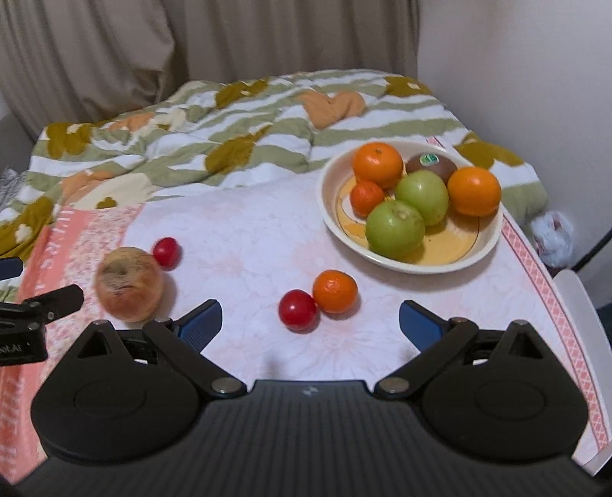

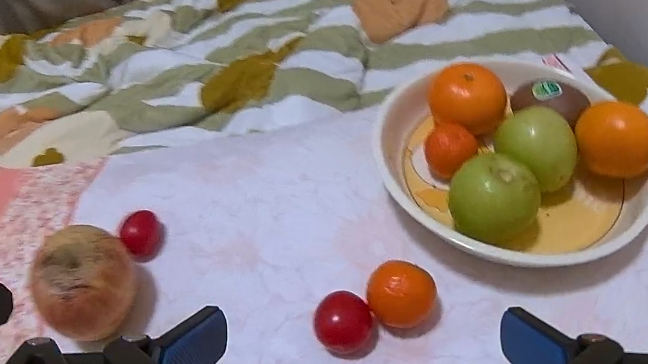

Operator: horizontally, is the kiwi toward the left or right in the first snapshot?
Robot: right
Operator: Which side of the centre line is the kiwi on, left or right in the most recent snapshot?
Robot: right
